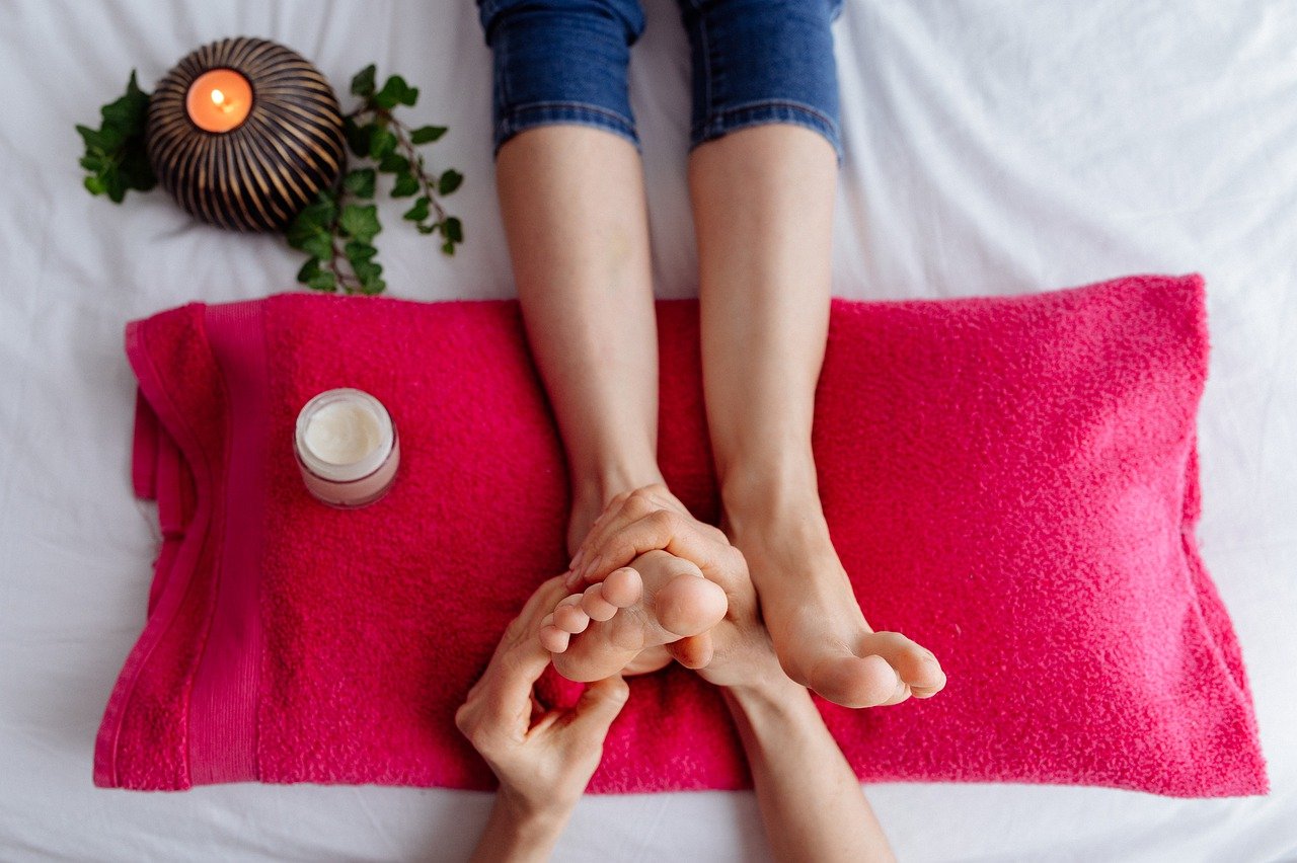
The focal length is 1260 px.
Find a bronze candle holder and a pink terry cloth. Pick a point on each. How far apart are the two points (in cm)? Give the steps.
Bronze candle holder: pixel (244, 134), depth ≈ 83.1 cm
Pink terry cloth: pixel (921, 512), depth ≈ 76.4 cm
Gap across the image ≈ 49.5 cm
Depth gap = 83.1 - 76.4 = 6.7 cm
Distance = √(gap across the image² + depth gap²) = √(49.5² + 6.7²) = 50.0 cm
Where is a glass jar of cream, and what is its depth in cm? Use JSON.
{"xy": [347, 447], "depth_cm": 75.4}
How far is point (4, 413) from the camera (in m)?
0.858
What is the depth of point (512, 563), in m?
0.775
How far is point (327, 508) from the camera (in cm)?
77.4
